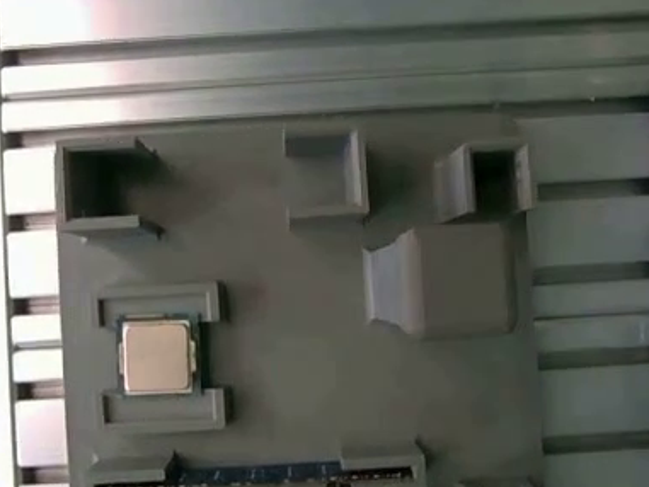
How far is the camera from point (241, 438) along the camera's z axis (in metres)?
0.305

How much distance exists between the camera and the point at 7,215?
314 mm

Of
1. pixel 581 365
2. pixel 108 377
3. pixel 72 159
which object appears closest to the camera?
pixel 72 159

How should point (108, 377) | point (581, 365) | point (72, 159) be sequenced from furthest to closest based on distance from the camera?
point (581, 365), point (108, 377), point (72, 159)

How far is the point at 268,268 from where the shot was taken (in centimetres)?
31.1

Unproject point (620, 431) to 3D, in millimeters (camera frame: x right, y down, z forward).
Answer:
(139, 89, 323)

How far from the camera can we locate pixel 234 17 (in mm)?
324

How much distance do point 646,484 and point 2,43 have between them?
0.372 meters

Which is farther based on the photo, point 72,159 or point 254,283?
point 254,283

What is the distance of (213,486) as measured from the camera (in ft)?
0.927

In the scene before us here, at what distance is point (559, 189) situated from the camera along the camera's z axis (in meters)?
0.329

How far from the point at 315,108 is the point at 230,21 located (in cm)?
5.9

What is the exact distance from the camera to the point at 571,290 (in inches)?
12.82

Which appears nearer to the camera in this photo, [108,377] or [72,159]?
[72,159]

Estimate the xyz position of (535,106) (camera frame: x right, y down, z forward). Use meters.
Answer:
(0.101, -0.066, 0.331)

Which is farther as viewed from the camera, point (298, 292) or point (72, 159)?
point (298, 292)

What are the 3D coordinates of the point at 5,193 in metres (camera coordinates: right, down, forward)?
(-0.152, -0.024, 0.313)

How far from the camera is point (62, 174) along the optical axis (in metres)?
0.268

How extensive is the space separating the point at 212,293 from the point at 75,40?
141 mm

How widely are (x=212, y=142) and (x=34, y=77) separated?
0.093 metres

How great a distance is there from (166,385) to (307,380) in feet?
0.210

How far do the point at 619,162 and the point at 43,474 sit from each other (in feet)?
1.023

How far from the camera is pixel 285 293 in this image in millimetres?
310
